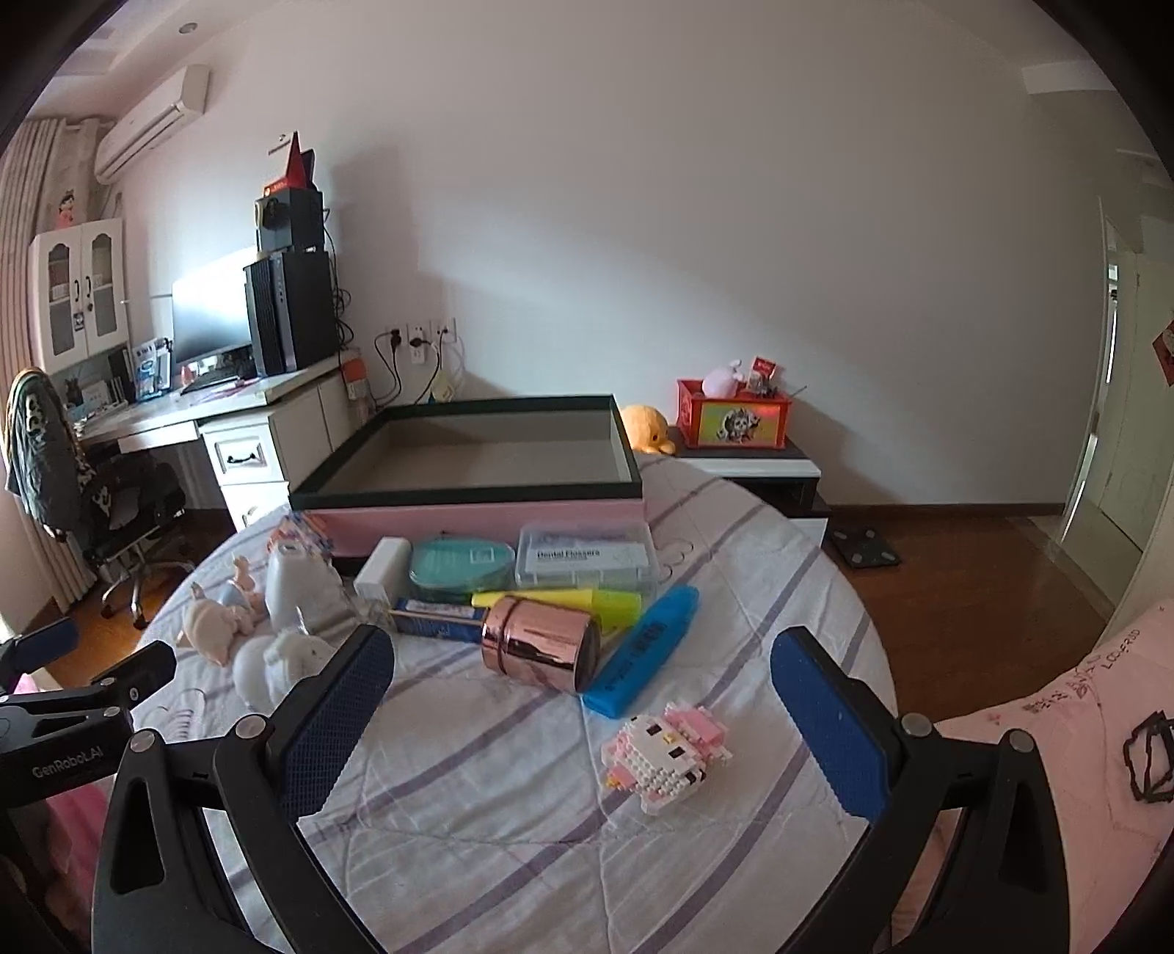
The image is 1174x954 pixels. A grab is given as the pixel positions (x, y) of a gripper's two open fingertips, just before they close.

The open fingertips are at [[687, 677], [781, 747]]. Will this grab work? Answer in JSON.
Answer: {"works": false, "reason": "misses"}

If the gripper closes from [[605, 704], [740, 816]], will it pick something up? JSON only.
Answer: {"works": true}

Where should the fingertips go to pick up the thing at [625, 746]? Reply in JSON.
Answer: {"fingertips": [[622, 718], [713, 808]]}

